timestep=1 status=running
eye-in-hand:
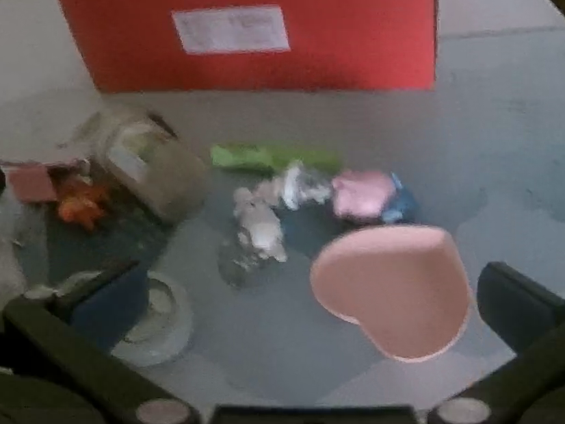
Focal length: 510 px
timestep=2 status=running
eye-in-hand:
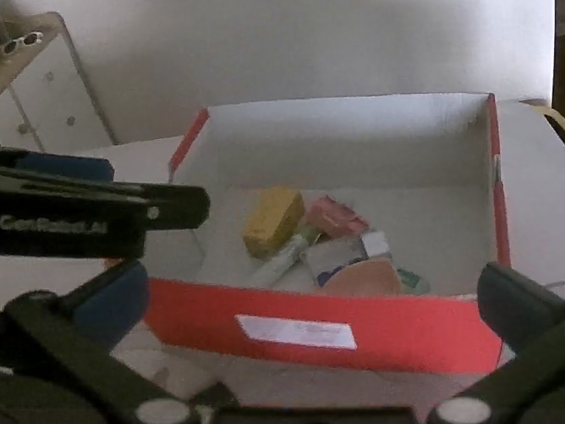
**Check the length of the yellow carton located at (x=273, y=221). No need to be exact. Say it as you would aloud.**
seven centimetres

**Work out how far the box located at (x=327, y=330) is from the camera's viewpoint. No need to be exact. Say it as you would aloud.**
thirty-one centimetres

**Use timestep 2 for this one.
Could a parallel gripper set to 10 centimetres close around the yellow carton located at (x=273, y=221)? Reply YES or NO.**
YES

